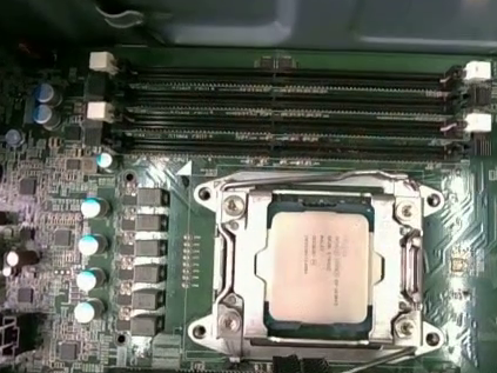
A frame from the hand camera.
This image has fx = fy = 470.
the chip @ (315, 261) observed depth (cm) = 18.2
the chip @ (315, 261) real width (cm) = 4.4
